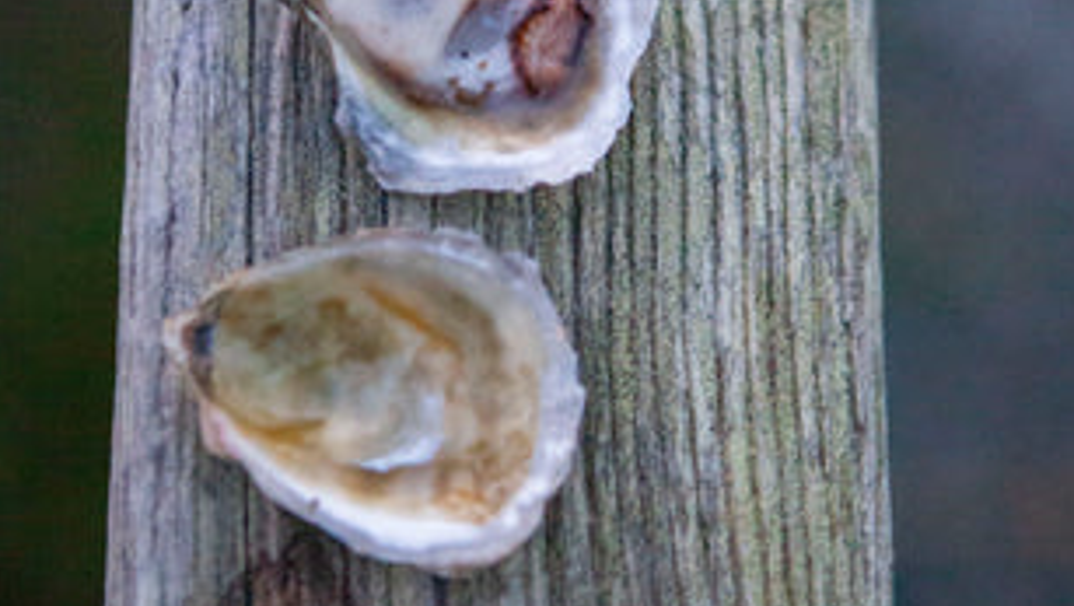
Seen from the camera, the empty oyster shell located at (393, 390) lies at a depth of 12.0 inches.
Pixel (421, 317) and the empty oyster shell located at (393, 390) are 0.4 inches apart.
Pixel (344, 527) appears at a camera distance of 11.3 inches.
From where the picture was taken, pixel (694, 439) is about 11.7 inches away.
